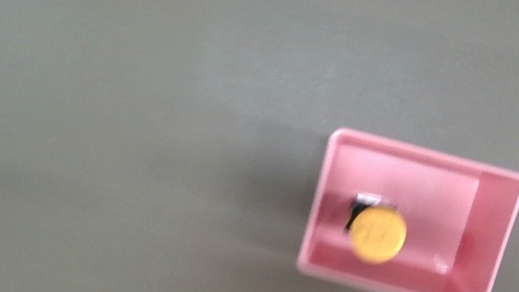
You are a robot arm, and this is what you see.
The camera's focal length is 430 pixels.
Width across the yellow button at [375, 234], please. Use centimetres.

Best guess: 4.1cm.

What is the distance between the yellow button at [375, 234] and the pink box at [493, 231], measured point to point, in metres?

roughly 0.102m

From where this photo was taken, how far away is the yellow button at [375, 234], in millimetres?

I'd say 305mm.

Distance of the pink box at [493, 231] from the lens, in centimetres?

Around 33.4cm.

